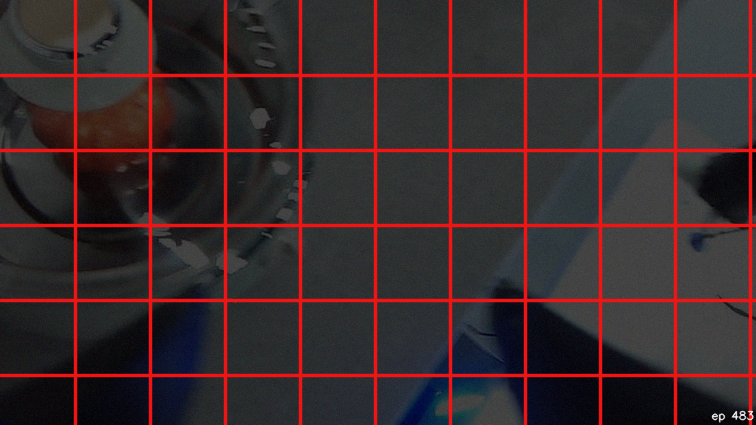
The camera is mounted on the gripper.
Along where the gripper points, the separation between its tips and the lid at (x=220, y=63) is thirty-two centimetres.
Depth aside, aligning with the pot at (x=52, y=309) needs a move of fourteen centimetres to the left and nine centimetres down.
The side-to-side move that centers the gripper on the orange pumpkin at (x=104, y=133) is fourteen centimetres to the left.
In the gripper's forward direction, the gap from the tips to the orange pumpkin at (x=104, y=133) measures twenty-two centimetres.
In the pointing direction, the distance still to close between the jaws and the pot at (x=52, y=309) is thirteen centimetres.
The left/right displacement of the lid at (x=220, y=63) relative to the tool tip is nine centimetres to the left.
